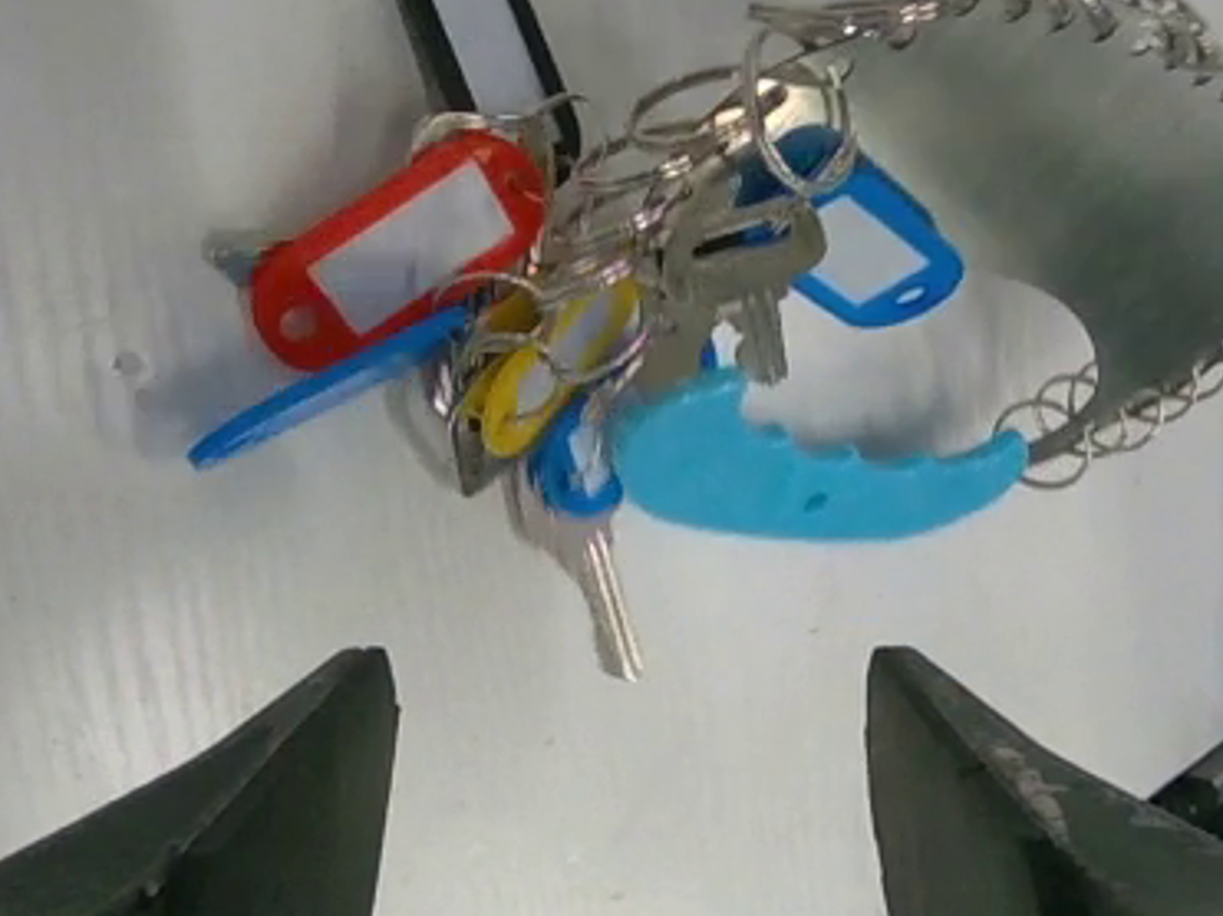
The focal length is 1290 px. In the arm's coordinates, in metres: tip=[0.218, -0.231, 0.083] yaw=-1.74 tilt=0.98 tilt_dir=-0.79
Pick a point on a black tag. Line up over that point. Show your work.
Black tag: pixel (476, 18)
Going straight down, the gripper lands at: (324, 582)
Gap right in the image ≈ 0.027 m
Gap up in the image ≈ 0.089 m
Image right, in the arm's axes = (cos(yaw), sin(yaw)) = (cos(-1.74), sin(-1.74)) = (-0.168, -0.986)
Image up, in the arm's axes = (-sin(yaw), cos(yaw)) = (0.986, -0.168)
Move = gap right · image right + gap up · image up = 0.027 · (-0.168, -0.986) + 0.089 · (0.986, -0.168) = (0.083, -0.042) m
Goal = tip + move = (0.218, -0.231) + (0.083, -0.042) = (0.301, -0.273) m
Length of the move = √(0.083² + (-0.042)²) = 0.093 m
Lined up before the move (within 0.02 m)? 0.093 ≥ 0.02, so no
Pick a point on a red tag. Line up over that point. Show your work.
Red tag: pixel (367, 265)
Going straight down, the gripper lands at: (324, 582)
Gap right in the image ≈ 0.007 m
Gap up in the image ≈ 0.050 m
Image right, in the arm's axes = (cos(yaw), sin(yaw)) = (cos(-1.74), sin(-1.74)) = (-0.168, -0.986)
Image up, in the arm's axes = (-sin(yaw), cos(yaw)) = (0.986, -0.168)
Move = gap right · image right + gap up · image up = 0.007 · (-0.168, -0.986) + 0.050 · (0.986, -0.168) = (0.048, -0.015) m
Goal = tip + move = (0.218, -0.231) + (0.048, -0.015) = (0.266, -0.246) m
Length of the move = √(0.048² + (-0.015)²) = 0.050 m
Lined up before the move (within 0.02 m)? 0.050 ≥ 0.02, so no
